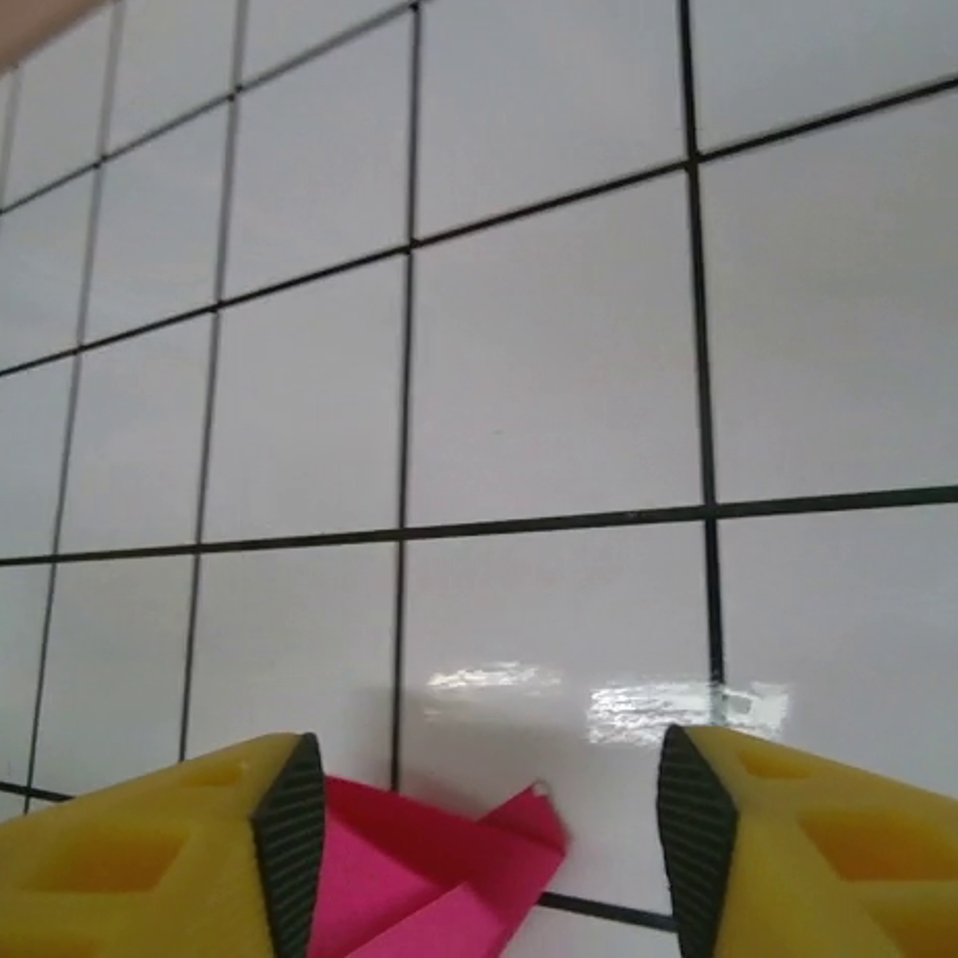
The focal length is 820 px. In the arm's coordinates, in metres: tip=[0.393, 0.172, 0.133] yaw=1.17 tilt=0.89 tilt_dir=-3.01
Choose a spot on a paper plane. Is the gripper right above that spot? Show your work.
Paper plane: pixel (435, 888)
Where the gripper would land: (770, 727)
Error right in the picture ≈ -0.070 m
Error up in the picture ≈ -0.035 m
Picture right, in the arm's axes = (cos(yaw), sin(yaw)) = (cos(1.17), sin(1.17)) = (0.390, 0.921)
Picture up, in the arm's axes = (-sin(yaw), cos(yaw)) = (-0.921, 0.390)
Move = error right × picture right + error up × picture up = -0.070 × (0.390, 0.921) + (-0.035) × (-0.921, 0.390) = (0.005, -0.078) m
Target = tip + move = (0.393, 0.172) + (0.005, -0.078) = (0.398, 0.094) m
Distance to move = √(0.005² + (-0.078)²) = 0.078 m
Lined up (within 0.02 m)? 0.078 ≥ 0.02, so no
